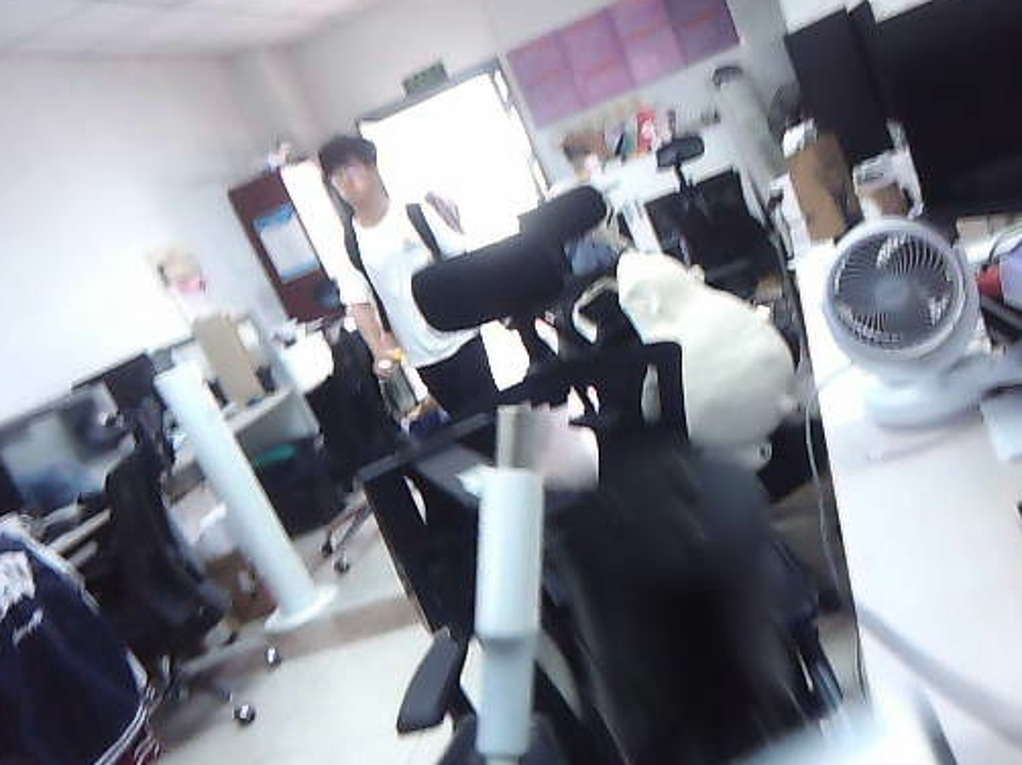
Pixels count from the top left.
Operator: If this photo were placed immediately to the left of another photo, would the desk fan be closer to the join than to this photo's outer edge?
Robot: yes
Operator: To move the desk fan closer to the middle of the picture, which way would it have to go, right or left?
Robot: left
